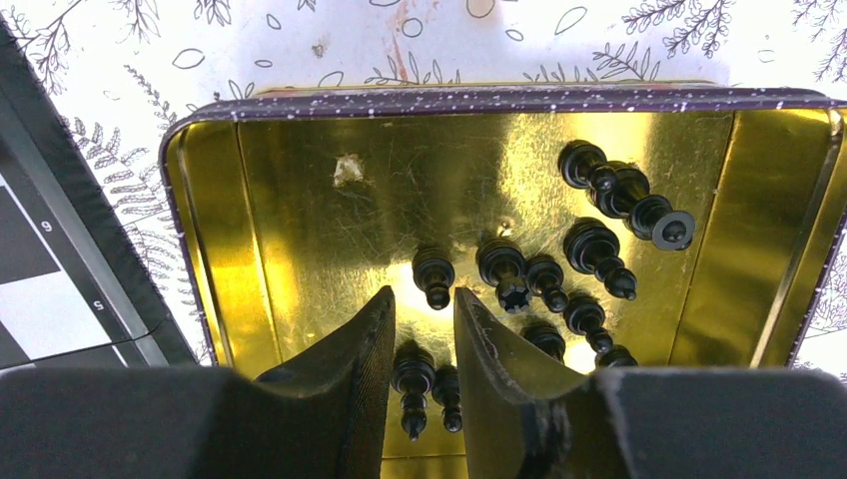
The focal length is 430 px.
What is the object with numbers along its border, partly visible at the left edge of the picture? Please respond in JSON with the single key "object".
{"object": "chessboard"}

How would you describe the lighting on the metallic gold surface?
Bright, with visible reflections

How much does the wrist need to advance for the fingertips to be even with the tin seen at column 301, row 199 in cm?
About 2.9cm

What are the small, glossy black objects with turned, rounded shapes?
They are black chess pieces.

